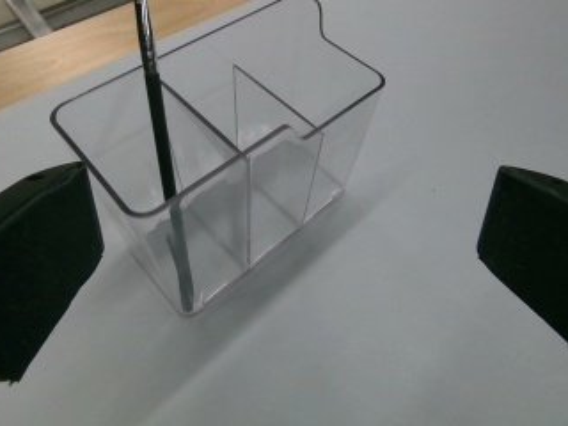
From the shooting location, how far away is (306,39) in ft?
0.636

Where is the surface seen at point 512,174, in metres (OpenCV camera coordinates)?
(0.047, -0.008, 0.082)

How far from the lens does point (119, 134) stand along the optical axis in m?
0.162

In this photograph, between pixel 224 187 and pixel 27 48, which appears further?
pixel 27 48

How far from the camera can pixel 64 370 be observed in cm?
18.0

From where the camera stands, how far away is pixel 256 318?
201 millimetres

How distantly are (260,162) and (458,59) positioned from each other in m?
0.274

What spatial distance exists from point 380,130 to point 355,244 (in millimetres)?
98

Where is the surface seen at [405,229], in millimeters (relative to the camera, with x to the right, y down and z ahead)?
(73, 10, 236)

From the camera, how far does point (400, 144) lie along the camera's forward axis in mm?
274

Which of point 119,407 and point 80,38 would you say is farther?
point 80,38

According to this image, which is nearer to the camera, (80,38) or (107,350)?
(107,350)

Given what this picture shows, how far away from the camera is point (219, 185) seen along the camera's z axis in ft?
0.414

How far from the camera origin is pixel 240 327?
7.77 inches

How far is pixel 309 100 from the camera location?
8.59 inches

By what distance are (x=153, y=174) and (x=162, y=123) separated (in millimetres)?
55

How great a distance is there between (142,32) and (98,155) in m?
0.054
